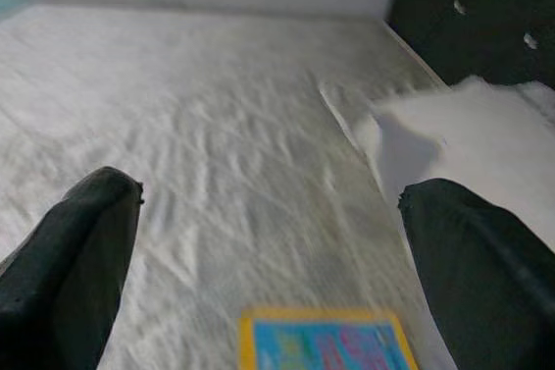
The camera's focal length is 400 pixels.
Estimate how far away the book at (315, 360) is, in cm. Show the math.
Physical size ≈ 18.6 cm
Edge pixels: (240, 360), (414, 360)
Apparent size = 414 - 240 = 174 px
Distance = focal length * physical size / apparent size = 400 * 18.6 / 174 = 42.8 cm
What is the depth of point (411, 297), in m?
0.495
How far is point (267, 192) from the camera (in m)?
0.626
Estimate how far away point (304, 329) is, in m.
0.442
